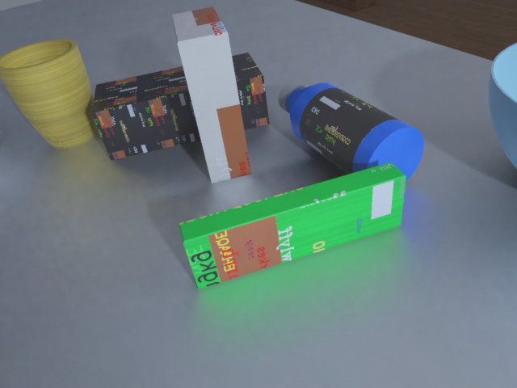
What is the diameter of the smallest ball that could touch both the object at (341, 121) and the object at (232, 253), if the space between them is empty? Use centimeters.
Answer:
1.3
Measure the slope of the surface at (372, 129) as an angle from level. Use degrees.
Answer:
22
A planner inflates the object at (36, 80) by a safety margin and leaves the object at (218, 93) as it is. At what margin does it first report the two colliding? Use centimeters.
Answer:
12.1
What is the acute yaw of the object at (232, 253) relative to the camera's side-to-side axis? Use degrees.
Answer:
17
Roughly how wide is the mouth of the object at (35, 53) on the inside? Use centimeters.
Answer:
7.2
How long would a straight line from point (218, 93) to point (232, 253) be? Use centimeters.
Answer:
13.0
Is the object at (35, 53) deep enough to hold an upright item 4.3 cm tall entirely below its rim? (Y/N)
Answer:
Y
